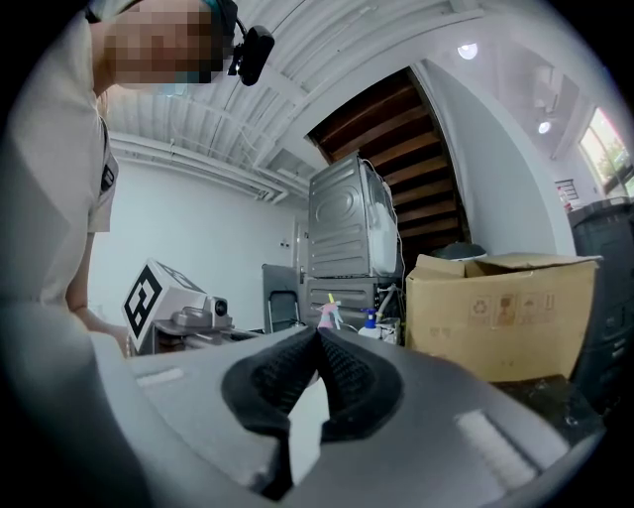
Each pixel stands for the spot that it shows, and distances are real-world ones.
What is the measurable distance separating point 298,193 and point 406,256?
2081 millimetres

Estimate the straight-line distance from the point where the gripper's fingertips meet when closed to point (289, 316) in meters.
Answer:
2.397

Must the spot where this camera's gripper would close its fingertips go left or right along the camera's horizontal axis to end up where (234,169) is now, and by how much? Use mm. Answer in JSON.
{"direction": "left", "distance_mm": 1136}

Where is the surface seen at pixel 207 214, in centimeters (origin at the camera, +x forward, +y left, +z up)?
(184.6, 161.1, 55.9)

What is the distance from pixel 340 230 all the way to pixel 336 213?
0.417 ft

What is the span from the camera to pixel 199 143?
142.5 cm

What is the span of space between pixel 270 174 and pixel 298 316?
223.5 centimetres

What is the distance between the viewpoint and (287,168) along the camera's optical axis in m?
2.169

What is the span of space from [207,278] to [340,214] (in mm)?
1942

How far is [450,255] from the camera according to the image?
921 mm

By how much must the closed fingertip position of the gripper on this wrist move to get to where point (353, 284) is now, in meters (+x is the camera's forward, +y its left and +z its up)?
(0.693, -0.199, -0.118)

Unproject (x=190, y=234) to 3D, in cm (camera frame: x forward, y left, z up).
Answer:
(166.9, 174.5, 25.4)

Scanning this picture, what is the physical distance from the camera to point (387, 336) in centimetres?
34.7

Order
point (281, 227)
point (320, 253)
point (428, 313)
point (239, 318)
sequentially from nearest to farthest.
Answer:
point (428, 313) < point (320, 253) < point (239, 318) < point (281, 227)

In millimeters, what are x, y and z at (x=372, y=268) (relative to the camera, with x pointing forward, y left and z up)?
(760, -289, -80)

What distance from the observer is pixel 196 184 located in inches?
68.93

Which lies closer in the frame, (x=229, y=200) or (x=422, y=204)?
(x=422, y=204)

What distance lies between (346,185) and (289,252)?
2002mm

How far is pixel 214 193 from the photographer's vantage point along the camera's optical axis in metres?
1.931

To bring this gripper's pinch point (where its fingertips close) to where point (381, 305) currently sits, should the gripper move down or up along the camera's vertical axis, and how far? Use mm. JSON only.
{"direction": "down", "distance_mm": 215}

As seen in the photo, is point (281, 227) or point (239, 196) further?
point (281, 227)

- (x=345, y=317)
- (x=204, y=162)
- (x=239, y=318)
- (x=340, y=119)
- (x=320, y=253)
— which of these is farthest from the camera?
(x=239, y=318)

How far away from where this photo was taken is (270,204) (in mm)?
2590

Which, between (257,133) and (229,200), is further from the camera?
(229,200)

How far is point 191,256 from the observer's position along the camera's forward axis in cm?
165.1

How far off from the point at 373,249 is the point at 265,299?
1.803 meters

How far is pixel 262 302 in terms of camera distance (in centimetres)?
225.0
